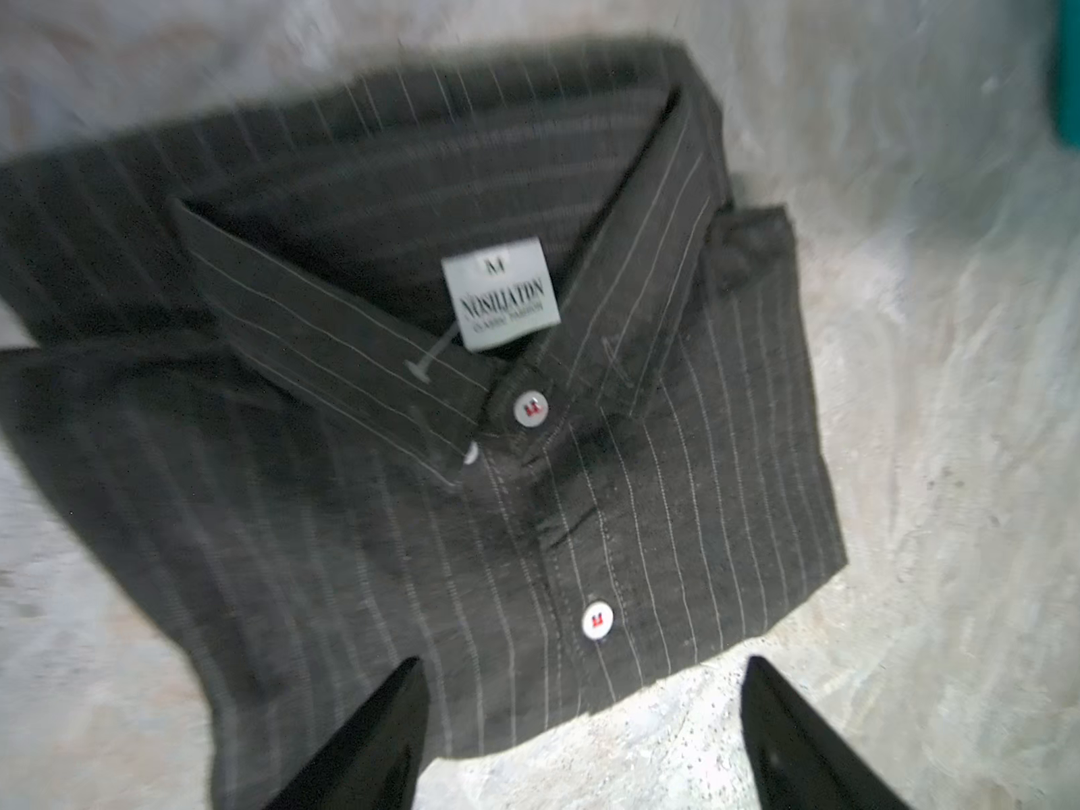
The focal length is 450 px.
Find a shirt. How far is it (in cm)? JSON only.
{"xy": [306, 474], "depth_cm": 15.3}
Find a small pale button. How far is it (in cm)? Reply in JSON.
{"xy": [599, 617], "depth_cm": 16.0}
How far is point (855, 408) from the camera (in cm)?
24.8
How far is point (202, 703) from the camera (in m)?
0.174
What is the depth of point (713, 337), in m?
0.175
